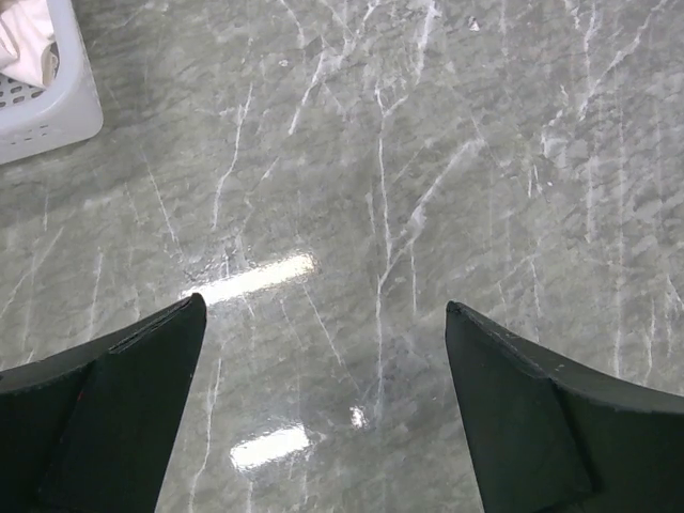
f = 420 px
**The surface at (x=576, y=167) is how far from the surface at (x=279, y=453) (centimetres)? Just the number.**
34.8

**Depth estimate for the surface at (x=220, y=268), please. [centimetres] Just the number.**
34.3

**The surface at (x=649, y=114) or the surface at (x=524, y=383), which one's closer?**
surface at (x=524, y=383)

